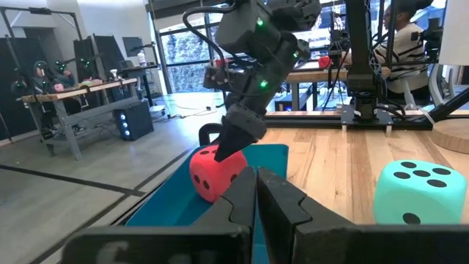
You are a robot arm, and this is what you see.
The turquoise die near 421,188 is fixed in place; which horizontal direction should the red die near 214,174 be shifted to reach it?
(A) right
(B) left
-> (A) right
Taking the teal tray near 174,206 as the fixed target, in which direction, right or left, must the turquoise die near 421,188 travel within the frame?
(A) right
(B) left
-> (B) left
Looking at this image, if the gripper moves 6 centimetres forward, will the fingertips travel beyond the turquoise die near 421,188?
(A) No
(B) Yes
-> (A) No
